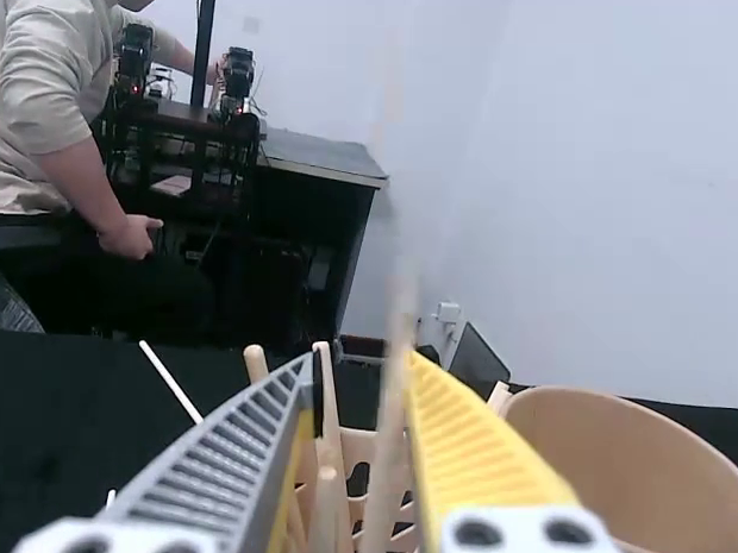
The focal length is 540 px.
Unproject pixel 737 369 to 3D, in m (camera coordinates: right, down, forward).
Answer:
(0.530, 0.134, 0.780)

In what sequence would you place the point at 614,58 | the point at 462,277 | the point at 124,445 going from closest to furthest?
1. the point at 124,445
2. the point at 614,58
3. the point at 462,277

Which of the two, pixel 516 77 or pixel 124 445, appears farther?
pixel 516 77

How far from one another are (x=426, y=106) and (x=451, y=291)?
1.858 feet

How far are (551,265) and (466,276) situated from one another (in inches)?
14.58

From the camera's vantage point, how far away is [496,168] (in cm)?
143.6

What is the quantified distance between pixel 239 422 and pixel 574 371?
42.67 inches

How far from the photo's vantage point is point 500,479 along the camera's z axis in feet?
0.29

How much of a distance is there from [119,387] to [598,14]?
116.5 centimetres

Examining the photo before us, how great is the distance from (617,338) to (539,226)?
33.7cm

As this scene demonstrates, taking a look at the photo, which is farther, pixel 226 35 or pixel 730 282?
pixel 226 35

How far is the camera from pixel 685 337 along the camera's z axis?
86.2 centimetres

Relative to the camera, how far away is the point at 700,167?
2.832 feet

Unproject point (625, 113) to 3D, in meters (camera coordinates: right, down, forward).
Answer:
(0.483, -0.307, 1.020)

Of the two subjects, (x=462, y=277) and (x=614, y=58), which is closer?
(x=614, y=58)

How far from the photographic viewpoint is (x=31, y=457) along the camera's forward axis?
31.2 cm

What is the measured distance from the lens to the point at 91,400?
1.207 feet

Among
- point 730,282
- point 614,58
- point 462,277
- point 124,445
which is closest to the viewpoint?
point 124,445

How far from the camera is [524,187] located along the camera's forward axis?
4.289ft

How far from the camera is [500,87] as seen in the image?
57.60 inches

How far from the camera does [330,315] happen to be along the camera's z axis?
1721mm

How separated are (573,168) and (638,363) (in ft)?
1.42

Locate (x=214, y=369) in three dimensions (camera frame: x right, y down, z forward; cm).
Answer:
(-12.4, 7.4, 43.1)
